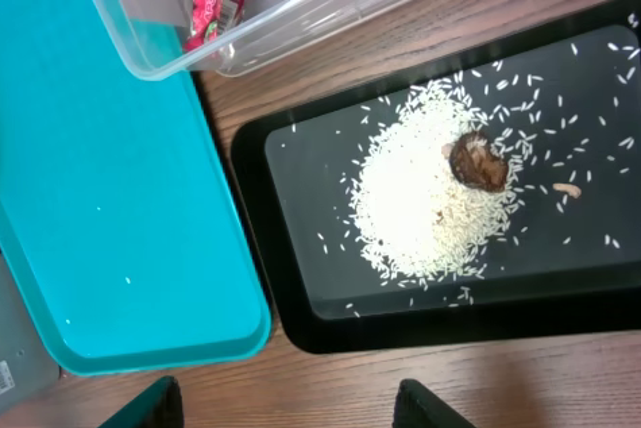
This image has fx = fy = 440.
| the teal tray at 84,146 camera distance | 41.8 cm |
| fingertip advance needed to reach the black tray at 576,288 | 19.0 cm |
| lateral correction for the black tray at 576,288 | right |
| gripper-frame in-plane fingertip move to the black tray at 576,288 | 20.0 cm to the right; 8.3 cm down |
